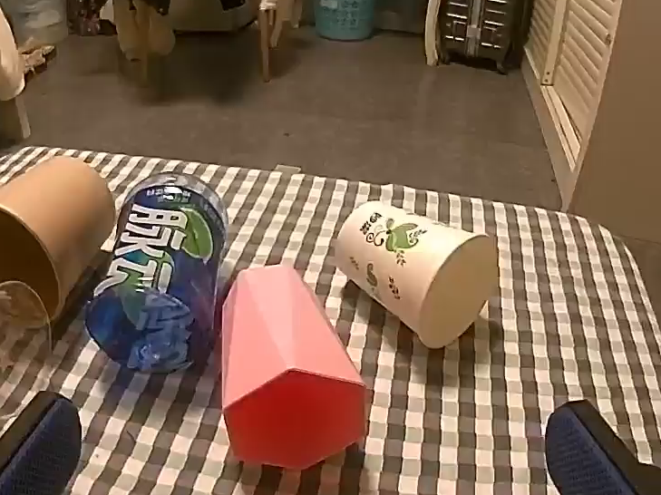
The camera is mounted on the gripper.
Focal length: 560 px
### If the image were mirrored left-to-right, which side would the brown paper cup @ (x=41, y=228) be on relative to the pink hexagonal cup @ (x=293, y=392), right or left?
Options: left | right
right

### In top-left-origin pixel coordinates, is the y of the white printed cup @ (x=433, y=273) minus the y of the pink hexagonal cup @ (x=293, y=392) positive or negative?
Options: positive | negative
negative

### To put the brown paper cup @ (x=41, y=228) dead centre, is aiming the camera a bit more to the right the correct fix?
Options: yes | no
no

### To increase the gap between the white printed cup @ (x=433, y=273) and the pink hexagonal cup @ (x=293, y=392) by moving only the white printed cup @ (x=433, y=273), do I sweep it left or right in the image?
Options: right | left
right

